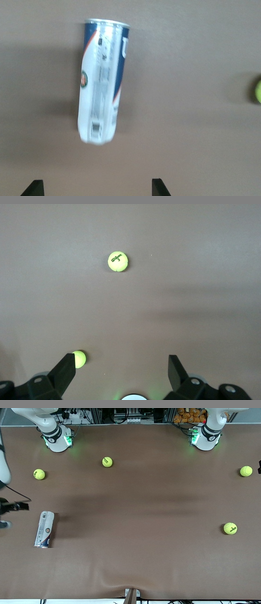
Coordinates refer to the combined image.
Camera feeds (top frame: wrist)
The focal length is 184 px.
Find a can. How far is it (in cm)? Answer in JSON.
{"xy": [100, 81], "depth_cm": 30.0}
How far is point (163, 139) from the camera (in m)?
0.41
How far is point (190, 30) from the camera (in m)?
0.33
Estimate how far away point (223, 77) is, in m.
0.36
